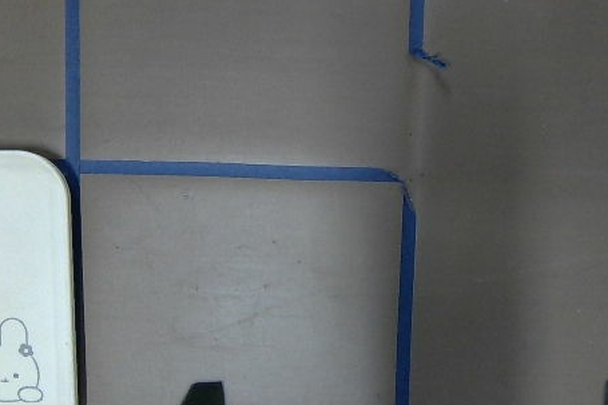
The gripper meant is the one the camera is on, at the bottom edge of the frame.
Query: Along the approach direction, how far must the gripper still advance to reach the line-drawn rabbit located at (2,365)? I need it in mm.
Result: about 276 mm
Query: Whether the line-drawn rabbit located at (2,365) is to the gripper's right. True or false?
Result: false
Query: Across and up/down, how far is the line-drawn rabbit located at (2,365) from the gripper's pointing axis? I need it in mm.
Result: left 284 mm, then down 116 mm
